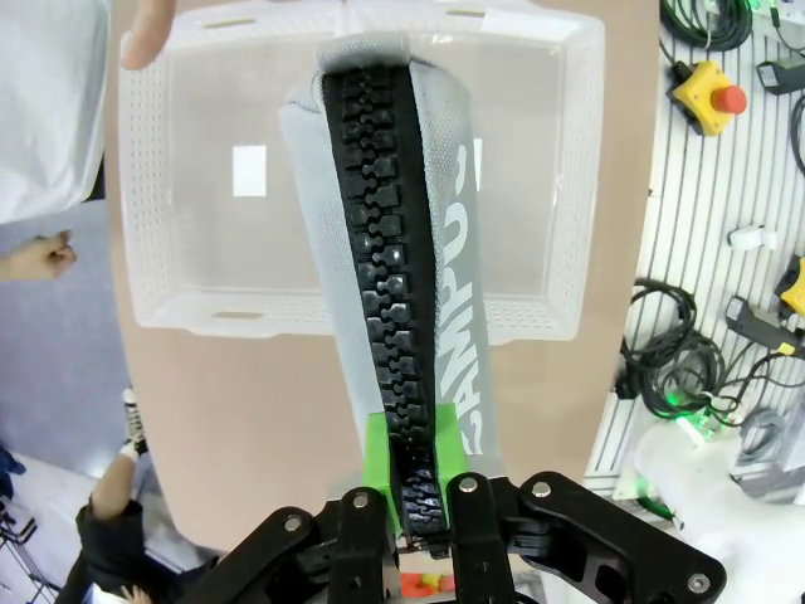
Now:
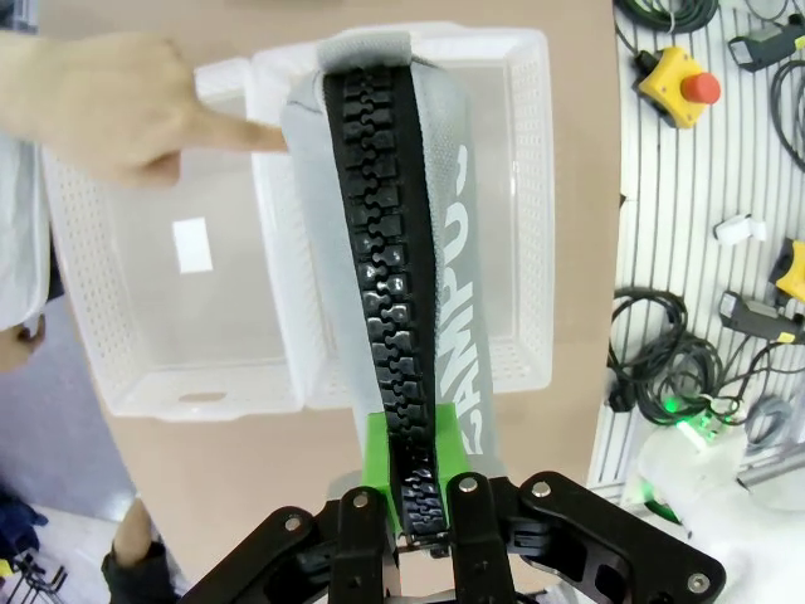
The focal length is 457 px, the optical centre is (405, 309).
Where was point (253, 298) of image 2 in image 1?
[301, 228]
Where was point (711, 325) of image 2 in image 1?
[717, 327]
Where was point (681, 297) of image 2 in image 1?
[692, 295]
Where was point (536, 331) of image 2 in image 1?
[567, 287]
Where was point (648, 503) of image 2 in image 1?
[640, 499]
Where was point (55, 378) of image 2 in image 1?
[56, 324]
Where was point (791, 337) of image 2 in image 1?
[791, 349]
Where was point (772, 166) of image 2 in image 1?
[787, 184]
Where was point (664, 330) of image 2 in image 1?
[673, 324]
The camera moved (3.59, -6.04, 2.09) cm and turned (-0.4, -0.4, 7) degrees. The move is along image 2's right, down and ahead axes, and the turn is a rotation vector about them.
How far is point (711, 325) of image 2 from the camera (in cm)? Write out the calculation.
In image 1: (717, 327)
Lens distortion: too large to triangulate
Depth by eye ≈ 58.5 cm
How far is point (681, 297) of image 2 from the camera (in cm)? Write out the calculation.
In image 1: (692, 295)
Lens distortion: too large to triangulate
Depth by eye ≈ 56.9 cm
